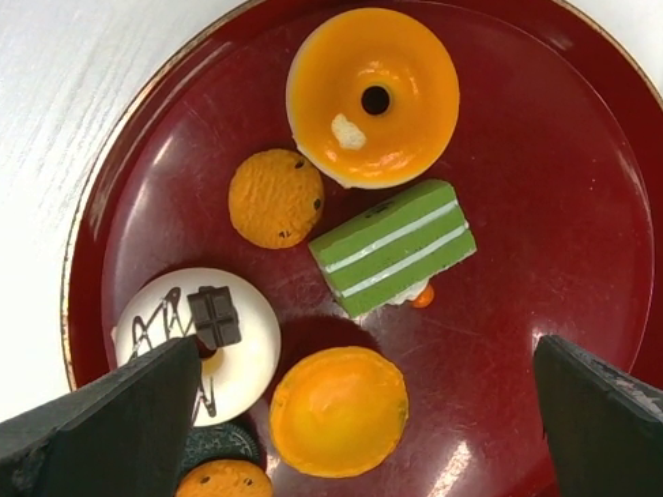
After flipping this image so top swaps with bottom, is the red tray at (565, 169) on the right or left?
Right
Where would you grab the red tray at (565, 169), its right or left side, to pull it out toward the nearest side edge of the image?
Right
If a waterline drawn on the image rose steadily from its bottom edge, which of the orange donut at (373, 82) or the green striped cake would it reach first?
The green striped cake
